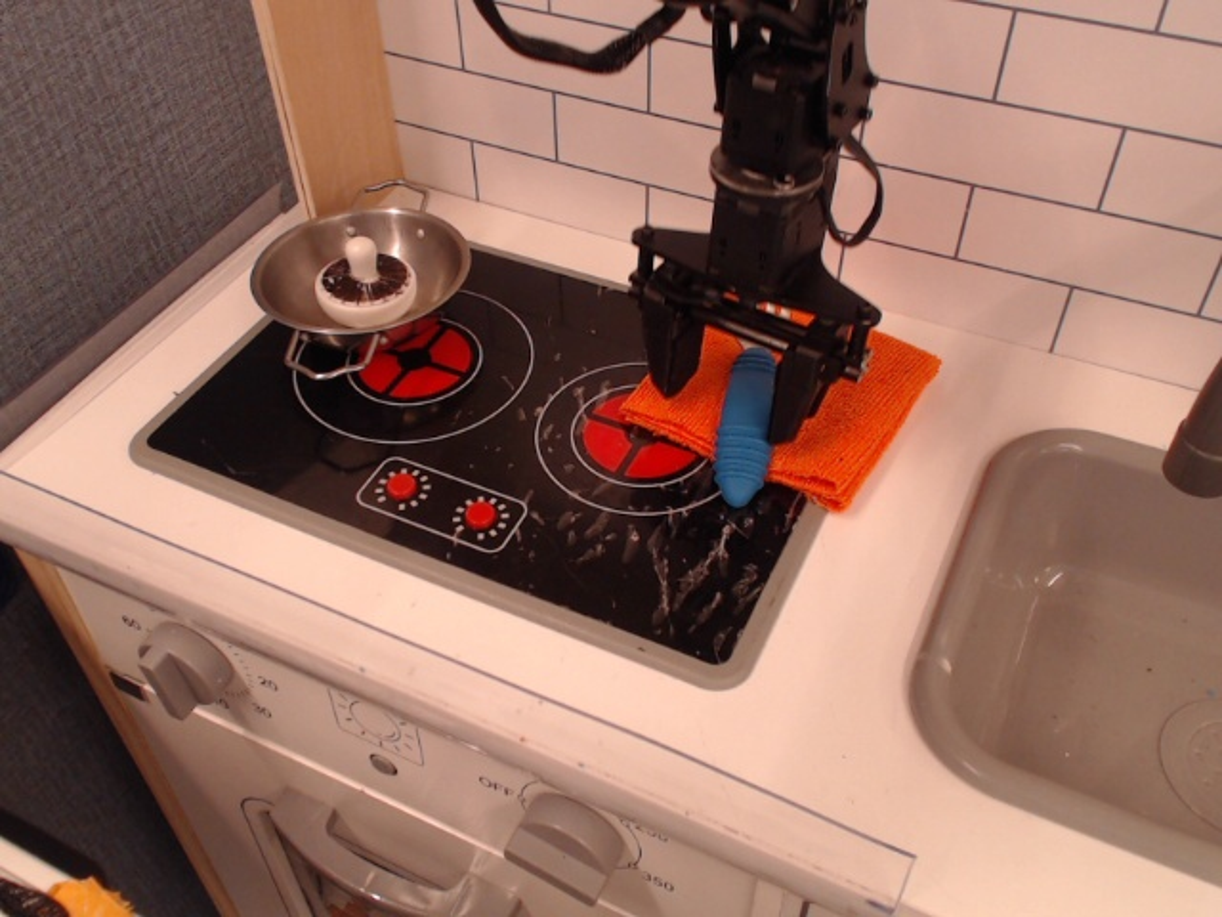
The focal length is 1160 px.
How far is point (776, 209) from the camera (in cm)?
40.2
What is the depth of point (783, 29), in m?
0.358
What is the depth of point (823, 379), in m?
0.439
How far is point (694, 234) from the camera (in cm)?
45.5
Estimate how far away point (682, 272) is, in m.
0.454
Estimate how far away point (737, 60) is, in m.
0.388
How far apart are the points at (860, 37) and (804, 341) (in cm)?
10.8
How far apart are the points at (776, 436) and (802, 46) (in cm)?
14.6
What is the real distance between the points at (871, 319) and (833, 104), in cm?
7.9
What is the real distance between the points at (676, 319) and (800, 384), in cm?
5.7
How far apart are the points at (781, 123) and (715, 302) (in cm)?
8.7
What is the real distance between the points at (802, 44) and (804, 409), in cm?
13.1
